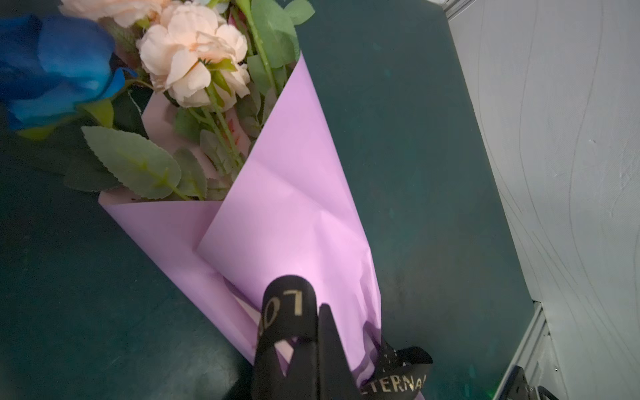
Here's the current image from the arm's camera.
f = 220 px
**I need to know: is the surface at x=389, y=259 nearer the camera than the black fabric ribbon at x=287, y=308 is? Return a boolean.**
False

